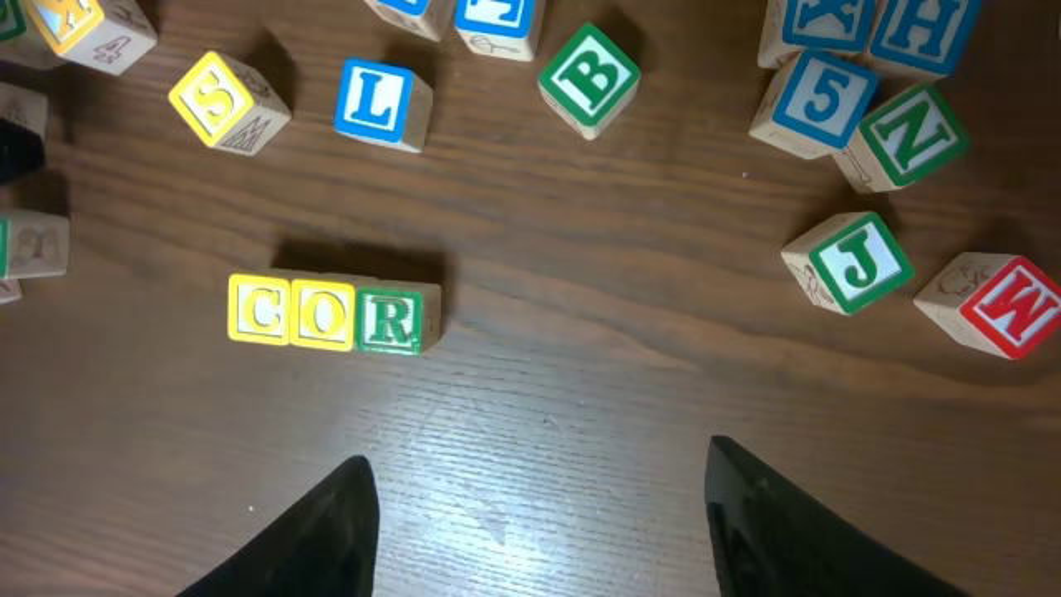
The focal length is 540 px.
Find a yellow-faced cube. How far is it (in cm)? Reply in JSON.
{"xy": [322, 315], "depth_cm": 23.5}
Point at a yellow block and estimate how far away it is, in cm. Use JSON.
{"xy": [211, 100], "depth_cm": 22.9}
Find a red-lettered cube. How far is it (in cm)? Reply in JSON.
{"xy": [992, 297], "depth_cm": 20.0}
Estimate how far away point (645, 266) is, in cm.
24.4
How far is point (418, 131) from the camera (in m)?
0.238
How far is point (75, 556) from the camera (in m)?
0.303
